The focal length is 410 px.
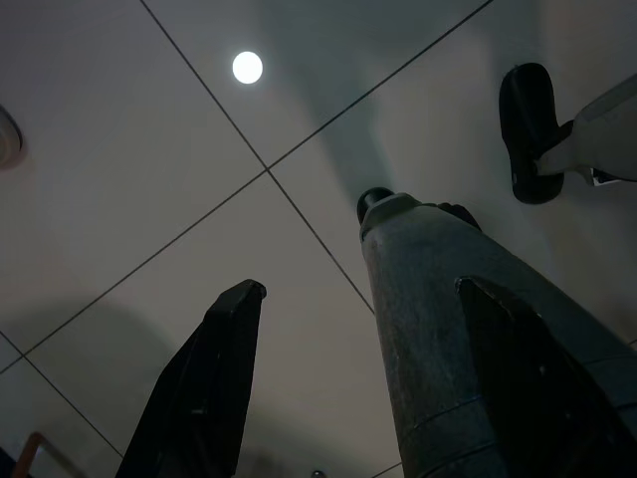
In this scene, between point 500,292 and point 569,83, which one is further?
point 569,83

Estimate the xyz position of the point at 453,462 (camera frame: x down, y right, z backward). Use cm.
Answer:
(5.2, 3.0, -9.4)

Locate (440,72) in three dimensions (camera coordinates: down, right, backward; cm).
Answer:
(-22.7, 16.1, -55.7)

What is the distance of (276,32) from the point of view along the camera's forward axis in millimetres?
543

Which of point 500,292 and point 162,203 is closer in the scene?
point 500,292

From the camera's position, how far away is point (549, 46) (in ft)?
1.80

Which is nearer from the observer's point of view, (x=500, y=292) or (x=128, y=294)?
(x=500, y=292)

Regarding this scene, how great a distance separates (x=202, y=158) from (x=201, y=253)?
5.82 inches

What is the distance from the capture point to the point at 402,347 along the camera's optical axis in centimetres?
13.3

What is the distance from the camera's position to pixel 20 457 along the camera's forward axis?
0.73 metres

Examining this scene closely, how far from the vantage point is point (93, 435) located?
0.76m

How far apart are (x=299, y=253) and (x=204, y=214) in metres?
0.16

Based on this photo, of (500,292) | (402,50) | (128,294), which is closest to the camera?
(500,292)

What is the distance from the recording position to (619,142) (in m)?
0.35

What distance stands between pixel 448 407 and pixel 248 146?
533 millimetres

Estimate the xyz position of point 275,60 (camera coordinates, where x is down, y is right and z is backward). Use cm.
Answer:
(-24.2, -6.6, -55.4)

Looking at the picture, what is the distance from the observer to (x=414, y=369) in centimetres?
12.2

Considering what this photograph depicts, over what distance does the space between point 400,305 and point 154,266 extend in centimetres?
58.1

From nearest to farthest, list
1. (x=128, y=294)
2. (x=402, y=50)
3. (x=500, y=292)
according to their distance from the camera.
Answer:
(x=500, y=292), (x=402, y=50), (x=128, y=294)

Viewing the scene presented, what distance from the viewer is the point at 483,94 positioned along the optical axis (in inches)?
22.29

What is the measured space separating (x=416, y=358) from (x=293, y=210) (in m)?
0.50

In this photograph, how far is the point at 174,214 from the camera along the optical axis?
62.1cm

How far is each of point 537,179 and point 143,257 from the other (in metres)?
0.60
